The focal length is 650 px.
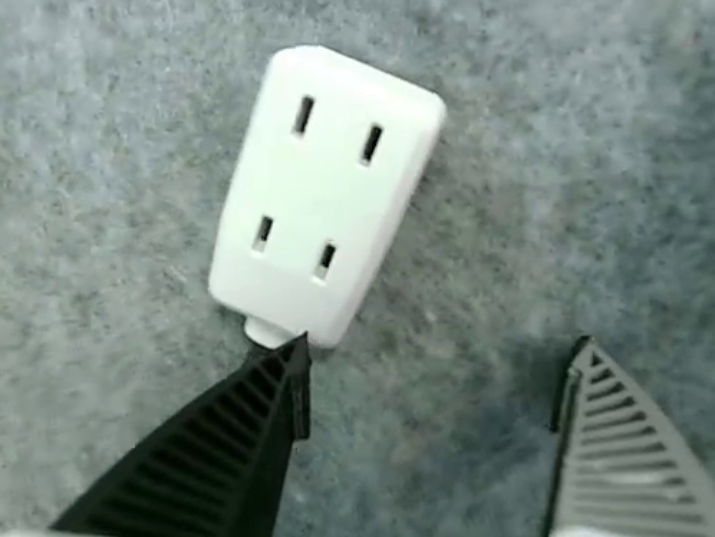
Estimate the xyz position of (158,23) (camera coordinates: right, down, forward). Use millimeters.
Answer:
(-40, -49, 129)

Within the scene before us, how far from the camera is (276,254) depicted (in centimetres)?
11.8

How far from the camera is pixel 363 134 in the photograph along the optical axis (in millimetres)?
107

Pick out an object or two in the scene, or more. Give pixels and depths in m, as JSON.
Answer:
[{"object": "white outlet block", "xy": [325, 200], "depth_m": 0.112}]

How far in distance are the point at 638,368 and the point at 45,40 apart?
5.33 inches

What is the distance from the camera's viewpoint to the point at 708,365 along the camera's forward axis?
0.390ft

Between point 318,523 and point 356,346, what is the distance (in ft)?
0.135

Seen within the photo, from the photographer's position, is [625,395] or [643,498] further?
[625,395]

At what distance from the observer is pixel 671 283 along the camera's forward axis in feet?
0.385

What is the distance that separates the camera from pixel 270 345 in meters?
0.133

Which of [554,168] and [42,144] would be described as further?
[42,144]

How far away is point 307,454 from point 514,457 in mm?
42

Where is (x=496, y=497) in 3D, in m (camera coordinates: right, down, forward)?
(0.028, 0.046, 0.131)

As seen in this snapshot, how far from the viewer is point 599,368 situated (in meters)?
0.112

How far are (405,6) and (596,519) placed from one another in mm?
88

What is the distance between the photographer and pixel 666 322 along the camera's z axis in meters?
0.119

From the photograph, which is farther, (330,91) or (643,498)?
(330,91)

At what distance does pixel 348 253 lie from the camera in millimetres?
114
